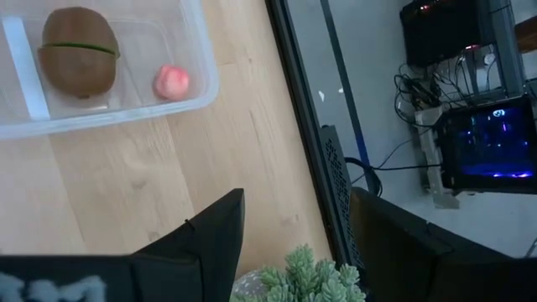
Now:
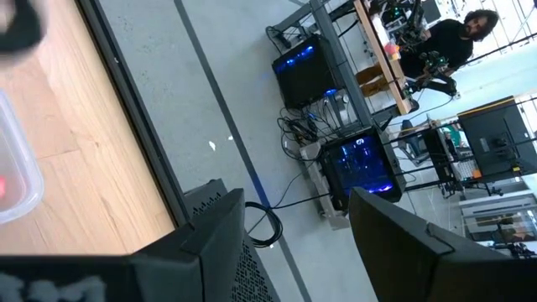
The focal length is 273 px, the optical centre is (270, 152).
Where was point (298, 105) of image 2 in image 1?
[423, 62]
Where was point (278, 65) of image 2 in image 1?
[408, 13]
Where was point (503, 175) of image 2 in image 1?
out of view
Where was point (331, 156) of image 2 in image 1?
[453, 126]
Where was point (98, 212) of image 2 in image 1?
[246, 122]
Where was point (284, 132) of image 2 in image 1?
[399, 91]
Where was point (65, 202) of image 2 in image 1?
[223, 107]
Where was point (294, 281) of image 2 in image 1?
hidden
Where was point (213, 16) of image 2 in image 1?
out of view
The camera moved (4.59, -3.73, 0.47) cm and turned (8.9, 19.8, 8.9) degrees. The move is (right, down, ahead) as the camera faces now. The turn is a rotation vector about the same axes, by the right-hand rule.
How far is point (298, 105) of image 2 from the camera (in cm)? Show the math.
In image 1: (423, 62)
Lens distortion: small
Without the rotation = (423, 62) rotated by (-8.9, -19.8, -8.9) degrees = (302, 102)
Parallax in x = 302 − 298 = 4 px, too small to triangulate
Estimated depth ≈ 236.6 cm
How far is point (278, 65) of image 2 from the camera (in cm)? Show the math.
In image 1: (408, 13)
Lens distortion: small
Without the rotation = (408, 13) rotated by (-8.9, -19.8, -8.9) degrees = (283, 63)
Parallax in x = 283 − 278 = 5 px, too small to triangulate
Estimated depth ≈ 238.5 cm
